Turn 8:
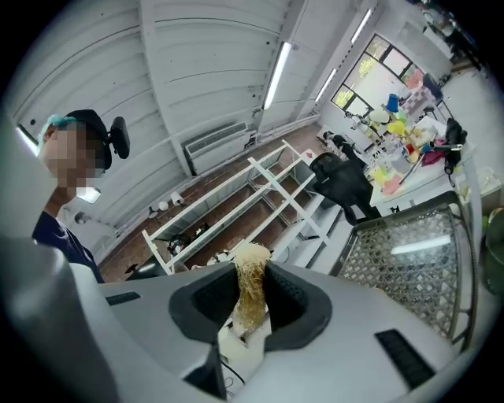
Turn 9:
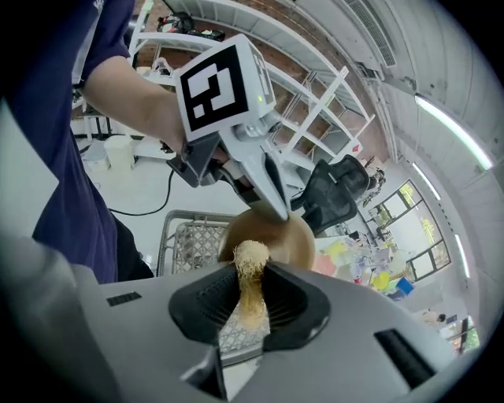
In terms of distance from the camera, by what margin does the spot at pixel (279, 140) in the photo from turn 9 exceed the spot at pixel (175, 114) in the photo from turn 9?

Around 1.60 meters

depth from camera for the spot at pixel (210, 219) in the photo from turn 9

Around 0.45 meters

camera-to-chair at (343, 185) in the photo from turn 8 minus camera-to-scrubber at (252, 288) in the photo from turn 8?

Around 0.67 meters

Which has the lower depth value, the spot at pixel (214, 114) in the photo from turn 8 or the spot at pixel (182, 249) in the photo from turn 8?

The spot at pixel (182, 249) in the photo from turn 8

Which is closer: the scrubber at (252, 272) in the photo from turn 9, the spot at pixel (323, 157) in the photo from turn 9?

The scrubber at (252, 272) in the photo from turn 9

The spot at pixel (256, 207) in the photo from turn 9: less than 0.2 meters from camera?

Yes

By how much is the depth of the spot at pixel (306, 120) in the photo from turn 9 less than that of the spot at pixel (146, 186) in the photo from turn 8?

0.48 meters

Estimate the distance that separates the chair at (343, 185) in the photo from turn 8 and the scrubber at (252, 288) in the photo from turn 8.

Around 0.95 meters

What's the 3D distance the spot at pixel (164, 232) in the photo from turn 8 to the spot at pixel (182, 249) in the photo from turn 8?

Around 0.35 meters

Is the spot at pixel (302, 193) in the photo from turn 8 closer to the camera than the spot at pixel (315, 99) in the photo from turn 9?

No

